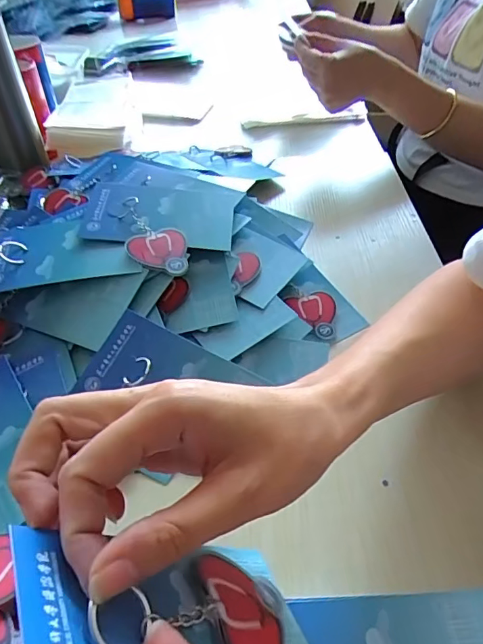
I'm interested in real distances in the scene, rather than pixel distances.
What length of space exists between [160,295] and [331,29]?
0.940 meters

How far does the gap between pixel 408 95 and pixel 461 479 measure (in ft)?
1.939

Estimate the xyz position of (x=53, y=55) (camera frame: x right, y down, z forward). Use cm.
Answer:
(-43.2, -61.4, 110.8)

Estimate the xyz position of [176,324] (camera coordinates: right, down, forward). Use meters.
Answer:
(-0.054, 0.002, 0.401)

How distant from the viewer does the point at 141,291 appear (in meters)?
0.401

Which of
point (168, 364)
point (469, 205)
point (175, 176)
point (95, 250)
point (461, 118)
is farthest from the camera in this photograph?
point (469, 205)

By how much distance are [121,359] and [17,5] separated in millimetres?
2009

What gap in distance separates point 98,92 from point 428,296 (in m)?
0.730

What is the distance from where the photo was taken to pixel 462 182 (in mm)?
815

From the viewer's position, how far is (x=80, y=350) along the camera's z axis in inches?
15.04

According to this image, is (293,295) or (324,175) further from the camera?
(324,175)

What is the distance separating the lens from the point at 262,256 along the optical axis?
0.457 metres

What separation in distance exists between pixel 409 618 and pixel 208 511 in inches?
6.16

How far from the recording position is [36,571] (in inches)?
6.23

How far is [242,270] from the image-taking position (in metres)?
0.435

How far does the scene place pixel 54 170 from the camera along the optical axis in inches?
23.69

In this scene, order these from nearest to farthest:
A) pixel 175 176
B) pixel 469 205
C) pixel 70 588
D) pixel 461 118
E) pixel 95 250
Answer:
pixel 70 588 < pixel 95 250 < pixel 175 176 < pixel 461 118 < pixel 469 205

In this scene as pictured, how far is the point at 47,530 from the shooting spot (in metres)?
0.174

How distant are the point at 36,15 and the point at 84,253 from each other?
186.0cm

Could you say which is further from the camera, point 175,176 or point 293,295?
point 175,176

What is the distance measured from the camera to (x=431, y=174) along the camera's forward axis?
33.67 inches

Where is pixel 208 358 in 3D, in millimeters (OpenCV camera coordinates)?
(-26, 28, 368)
